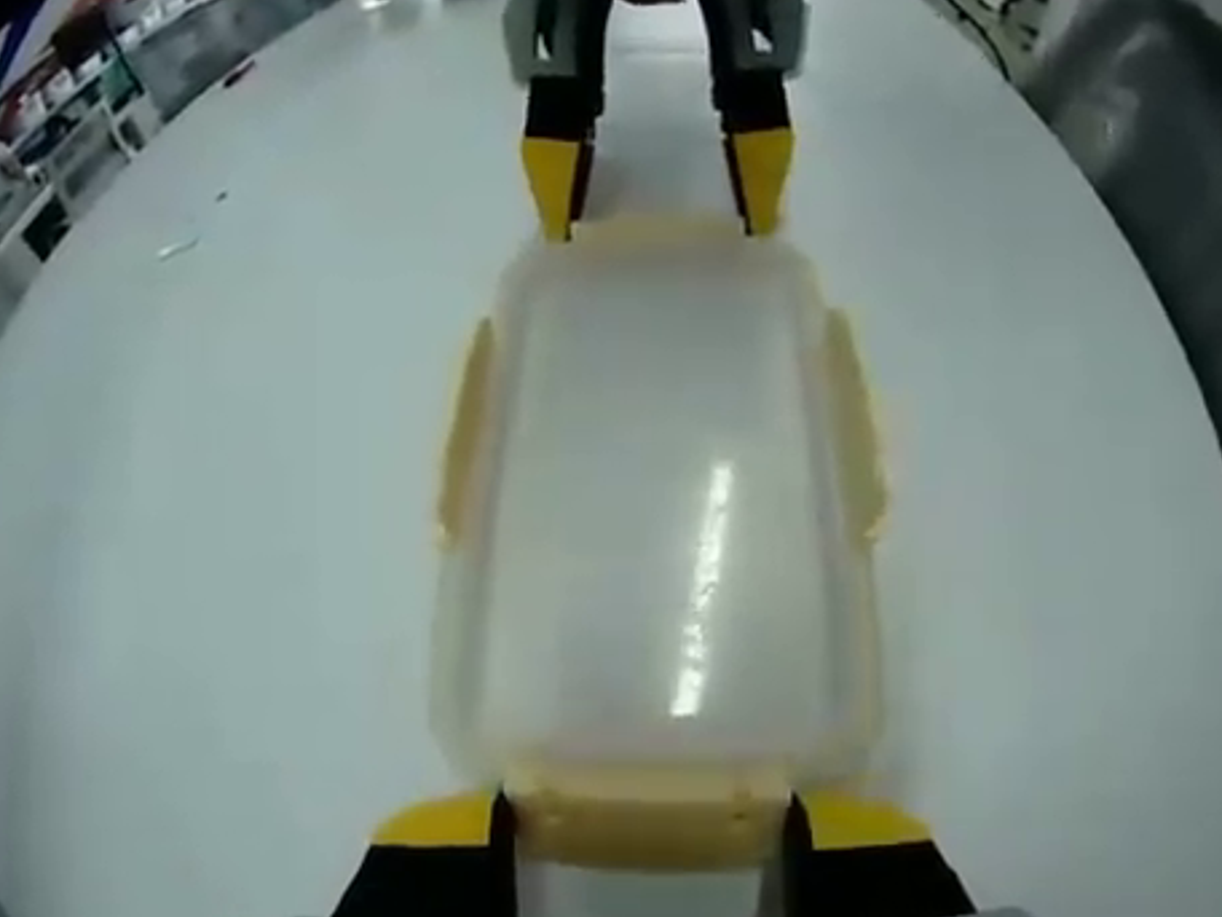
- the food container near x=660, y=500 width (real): 12.0cm.
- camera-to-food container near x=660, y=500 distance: 15.6cm.
